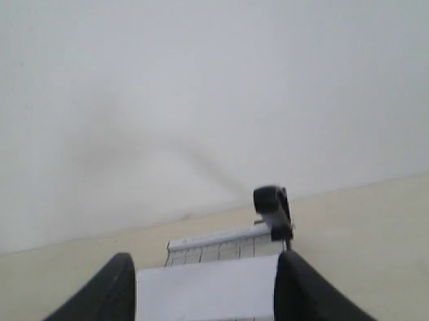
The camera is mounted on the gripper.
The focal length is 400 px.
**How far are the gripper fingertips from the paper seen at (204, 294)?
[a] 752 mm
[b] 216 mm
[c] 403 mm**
c

